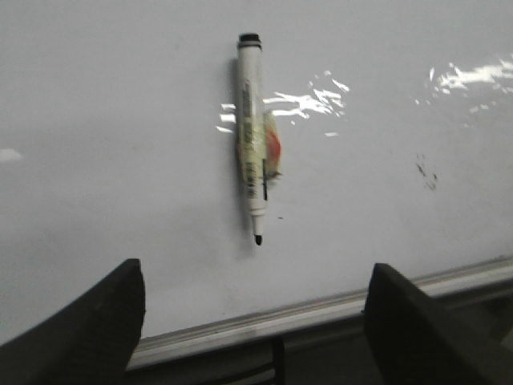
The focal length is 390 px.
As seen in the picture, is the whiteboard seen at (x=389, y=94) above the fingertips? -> Yes
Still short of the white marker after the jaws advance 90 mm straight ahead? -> Yes
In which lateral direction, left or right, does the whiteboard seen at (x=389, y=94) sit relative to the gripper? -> Right
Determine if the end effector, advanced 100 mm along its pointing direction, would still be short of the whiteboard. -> Yes
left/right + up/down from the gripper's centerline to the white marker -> 1 mm left, 2 mm up
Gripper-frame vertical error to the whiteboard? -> 28 mm up
